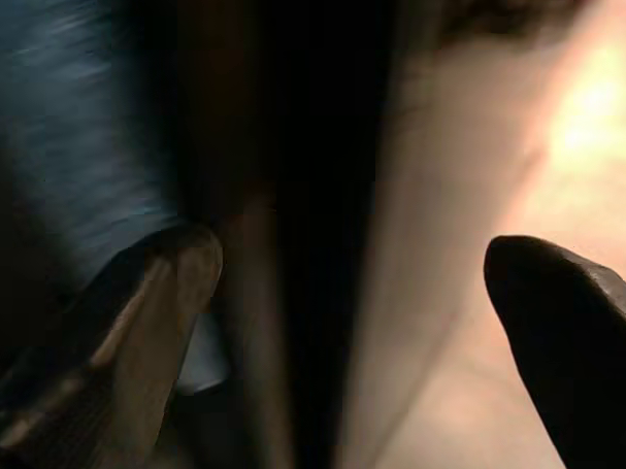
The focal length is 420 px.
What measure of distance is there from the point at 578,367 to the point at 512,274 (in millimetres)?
25

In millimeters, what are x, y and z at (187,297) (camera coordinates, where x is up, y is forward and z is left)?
(-13, 83, 25)

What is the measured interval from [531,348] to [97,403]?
78mm

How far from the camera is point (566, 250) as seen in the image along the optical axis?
0.272ft

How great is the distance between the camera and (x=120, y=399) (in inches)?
2.40

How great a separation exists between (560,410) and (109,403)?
75 mm

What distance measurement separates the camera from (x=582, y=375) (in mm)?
70

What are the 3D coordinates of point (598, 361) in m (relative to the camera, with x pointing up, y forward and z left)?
(-0.020, 0.066, -0.045)

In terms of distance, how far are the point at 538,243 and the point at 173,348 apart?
76 millimetres

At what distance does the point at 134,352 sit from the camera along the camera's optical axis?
0.06m

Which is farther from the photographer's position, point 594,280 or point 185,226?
point 185,226

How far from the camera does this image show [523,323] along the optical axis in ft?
0.28

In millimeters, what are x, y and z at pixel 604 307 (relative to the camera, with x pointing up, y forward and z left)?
(-11, 66, -46)

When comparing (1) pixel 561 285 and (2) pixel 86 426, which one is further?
(1) pixel 561 285

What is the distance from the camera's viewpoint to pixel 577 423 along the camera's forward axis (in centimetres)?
7.1

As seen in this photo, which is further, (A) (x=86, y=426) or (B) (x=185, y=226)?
(B) (x=185, y=226)

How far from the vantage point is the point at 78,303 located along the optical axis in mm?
64

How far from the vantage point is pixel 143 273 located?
0.227 ft

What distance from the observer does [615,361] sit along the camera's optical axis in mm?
63
